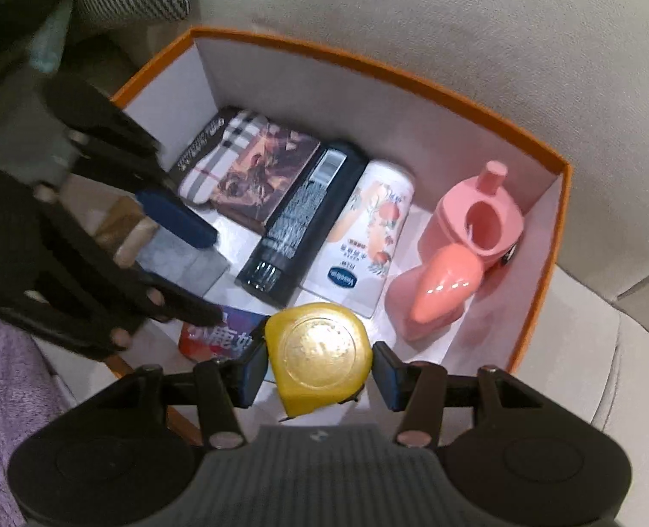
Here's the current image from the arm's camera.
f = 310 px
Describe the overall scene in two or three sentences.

An open box holding an assortment of small items, including tubes, packets and pink objects, rests on a pale upholstered seat. Black gripper jaws in the foreground are positioned around a yellow tape measure, and another dark gripper reaches in from the left.

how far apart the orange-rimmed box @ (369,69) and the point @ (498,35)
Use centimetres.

approx. 9.7 centimetres

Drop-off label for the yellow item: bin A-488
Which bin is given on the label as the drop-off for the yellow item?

The yellow item should go in bin A-488.

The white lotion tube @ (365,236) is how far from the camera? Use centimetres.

approx. 23.6 centimetres

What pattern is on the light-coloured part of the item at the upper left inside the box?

Plaid, with dark stripes

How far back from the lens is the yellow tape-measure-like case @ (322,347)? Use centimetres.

approx. 14.4 centimetres

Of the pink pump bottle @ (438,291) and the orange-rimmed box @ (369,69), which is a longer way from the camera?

the orange-rimmed box

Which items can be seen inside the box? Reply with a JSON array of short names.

["plaid-patterned item", "small packet with a picture on it", "black tube", "white lotion tube", "pink item with a round opening", "glossy coral-pink item", "yellow tape measure", "red and blue packet"]

